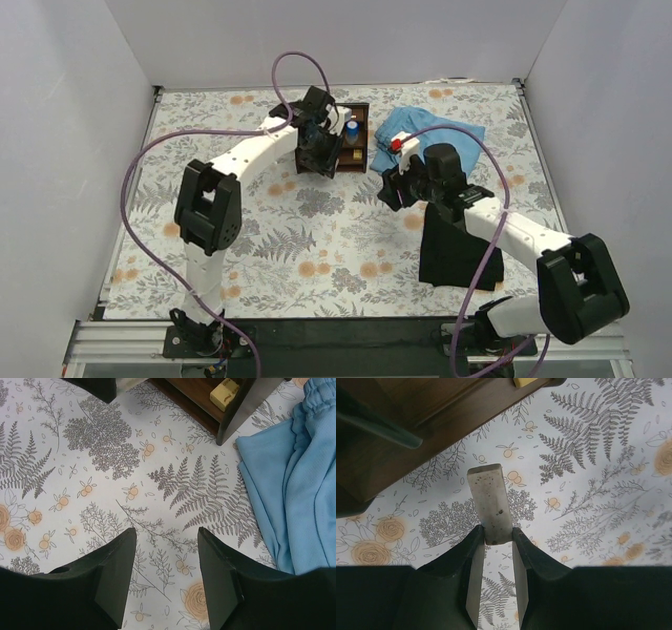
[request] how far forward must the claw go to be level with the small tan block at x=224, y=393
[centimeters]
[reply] About 13.6 cm along the axis.
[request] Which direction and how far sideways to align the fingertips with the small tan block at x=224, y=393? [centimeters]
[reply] From here, 5.7 cm to the right.
